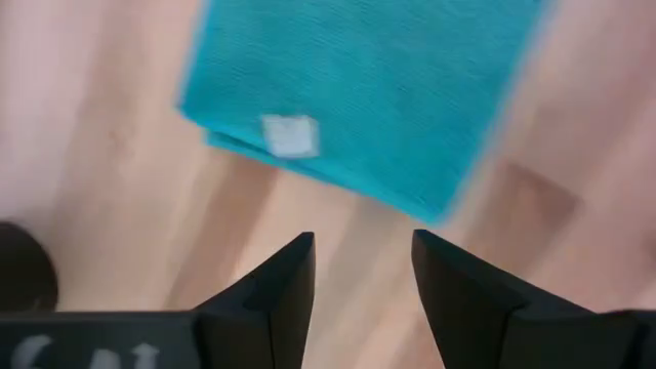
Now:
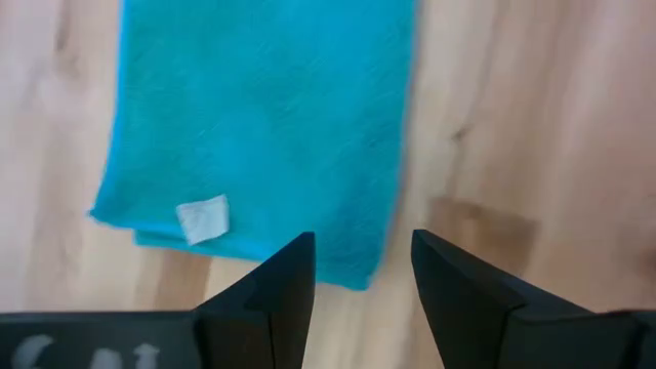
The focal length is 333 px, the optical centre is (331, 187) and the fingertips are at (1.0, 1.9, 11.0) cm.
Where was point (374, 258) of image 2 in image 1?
[448, 196]
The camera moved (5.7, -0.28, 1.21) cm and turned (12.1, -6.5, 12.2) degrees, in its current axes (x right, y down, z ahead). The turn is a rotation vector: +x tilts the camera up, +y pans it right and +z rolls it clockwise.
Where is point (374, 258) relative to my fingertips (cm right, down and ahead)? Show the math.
Match in image 1: (448, 196)
Lens distortion: small
Without the rotation = (448, 196) rotated by (-12.1, 6.5, -12.2) degrees = (502, 238)
Shift in x = 502 - 374 = 128 px
Pixels from centre = 502 - 331 = 171 px
Depth = (focal length * move right - pixels from centre * move ahead) / shift = (333 * 5.7 - 171 * 1.21) / 128 = (1898.1 - 206.91) / 128 = 1691.19 / 128 = 13.2 cm
Right of the camera = (x - centre x) * depth / focal length = (374 - 331) * 13.2 / 333 = 1.7 cm
Down from the camera = (y - centre y) * depth / focal length = (258 - 187) * 13.2 / 333 = 2.8 cm
From the fingertips = (right, down, depth) - fingertips = (1.7, 2.8, 13.2) - (1.0, 1.9, 11.0) = (0.7, 0.9, 2.2) cm
Is that point where the fingertips would close? no
